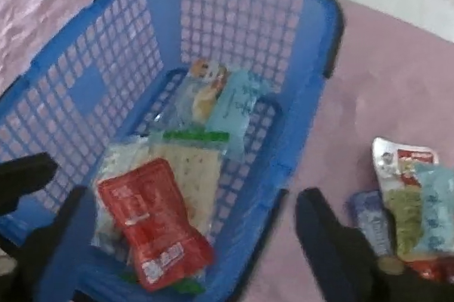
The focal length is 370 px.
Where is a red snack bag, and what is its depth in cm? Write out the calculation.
Position in the image: (141, 199)
Edge pixels: (125, 238), (186, 209)
Size in the image = sqrt((186 - 125)^2 + (238 - 209)^2) = 68 px
Actual size: about 5.0 cm
Distance = focal length * actual size / size in the image = 370 * 5.0 / 68 = 27.2 cm
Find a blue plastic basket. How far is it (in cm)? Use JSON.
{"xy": [95, 86], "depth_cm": 29.7}
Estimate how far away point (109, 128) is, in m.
0.327
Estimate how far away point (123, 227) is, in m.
0.256
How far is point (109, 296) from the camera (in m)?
0.141
